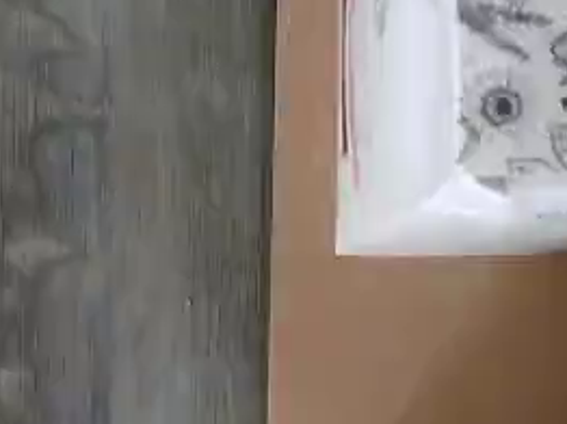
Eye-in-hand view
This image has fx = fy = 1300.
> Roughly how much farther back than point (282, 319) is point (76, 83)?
6.4 cm
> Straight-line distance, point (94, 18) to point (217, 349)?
12.7 cm
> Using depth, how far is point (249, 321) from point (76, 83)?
10.6 cm
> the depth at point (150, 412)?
46.3 cm
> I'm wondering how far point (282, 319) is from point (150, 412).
8.5 cm
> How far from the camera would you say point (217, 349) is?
46.3 cm
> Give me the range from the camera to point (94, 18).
46.9 cm
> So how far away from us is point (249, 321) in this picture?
46.3 cm
